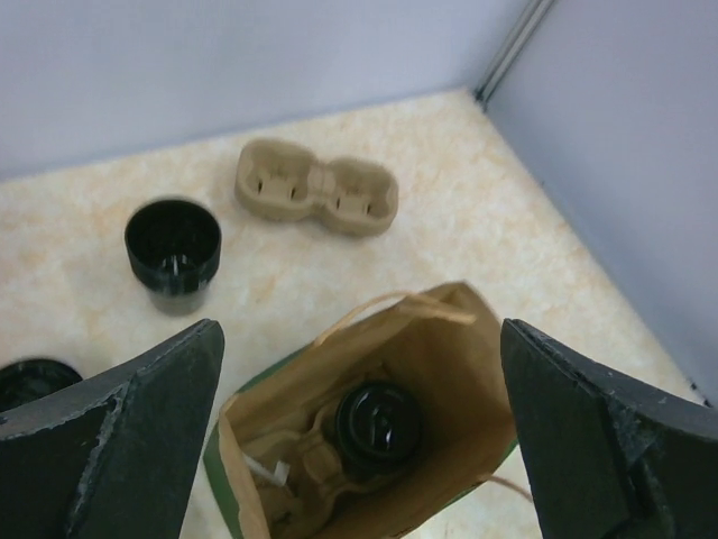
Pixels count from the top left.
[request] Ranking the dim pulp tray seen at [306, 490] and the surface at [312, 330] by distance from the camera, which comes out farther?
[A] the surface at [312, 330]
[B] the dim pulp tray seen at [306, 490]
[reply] A
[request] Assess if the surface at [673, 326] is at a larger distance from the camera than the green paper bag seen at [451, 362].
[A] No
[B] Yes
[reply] B
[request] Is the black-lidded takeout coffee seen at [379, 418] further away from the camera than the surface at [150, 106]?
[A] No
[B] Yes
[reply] A
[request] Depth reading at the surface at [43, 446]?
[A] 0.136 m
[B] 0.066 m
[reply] B
